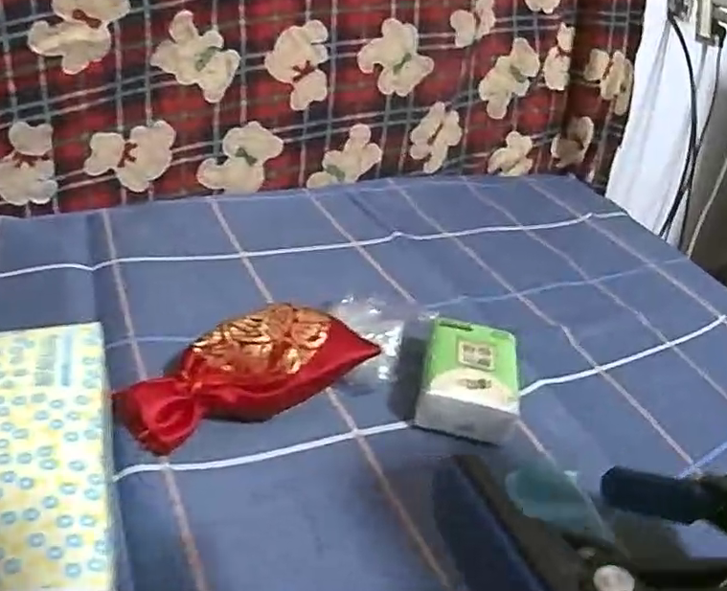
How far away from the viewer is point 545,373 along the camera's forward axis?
0.344 m

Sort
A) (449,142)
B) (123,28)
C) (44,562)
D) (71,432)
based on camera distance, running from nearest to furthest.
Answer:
(44,562), (71,432), (123,28), (449,142)

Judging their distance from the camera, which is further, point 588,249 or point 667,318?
point 588,249

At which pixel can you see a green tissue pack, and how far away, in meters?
[468, 379], 0.283 meters

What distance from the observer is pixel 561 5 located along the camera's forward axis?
56.3cm

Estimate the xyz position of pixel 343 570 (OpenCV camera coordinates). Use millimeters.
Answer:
(-3, 105, 209)

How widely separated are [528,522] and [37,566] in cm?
12.7

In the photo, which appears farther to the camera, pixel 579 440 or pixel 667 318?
pixel 667 318

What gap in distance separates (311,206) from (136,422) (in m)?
0.298

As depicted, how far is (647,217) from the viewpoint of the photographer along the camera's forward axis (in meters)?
0.838

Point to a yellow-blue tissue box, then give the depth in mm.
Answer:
(7,446), 159 mm

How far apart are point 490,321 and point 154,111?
30.3cm

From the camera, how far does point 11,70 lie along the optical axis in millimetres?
345

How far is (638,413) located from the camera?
12.80 inches

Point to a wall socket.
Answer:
(715, 25)

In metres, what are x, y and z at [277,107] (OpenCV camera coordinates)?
(-0.070, -0.163, 0.486)

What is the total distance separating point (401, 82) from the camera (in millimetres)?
527

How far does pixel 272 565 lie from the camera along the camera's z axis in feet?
0.669

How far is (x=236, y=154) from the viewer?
1.611 ft

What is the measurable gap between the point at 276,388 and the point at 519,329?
19.3cm
